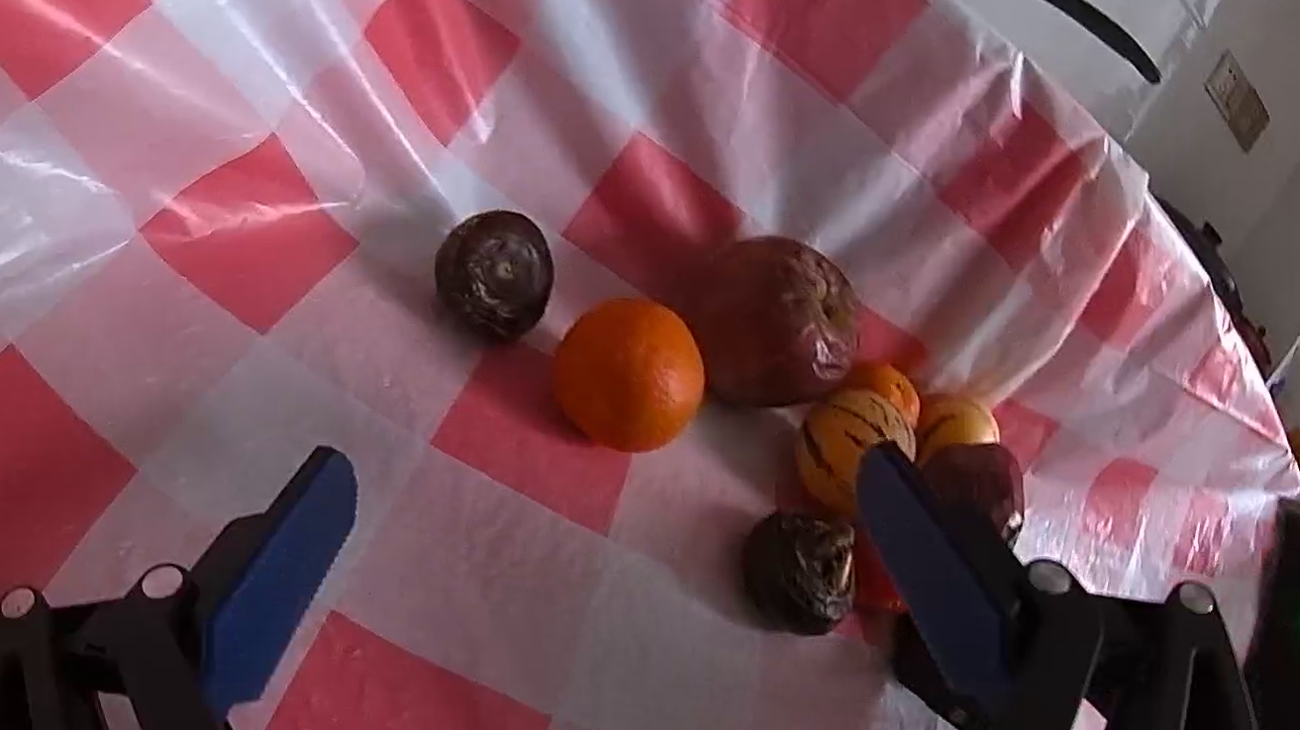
the round orange fruit at pixel (850, 422) ↔ the dark brown wrinkled round fruit at pixel (493, 261) distance ... 5.2 inches.
breadth of the dark brown wrinkled round fruit at pixel (493, 261) ... 1.6 inches.
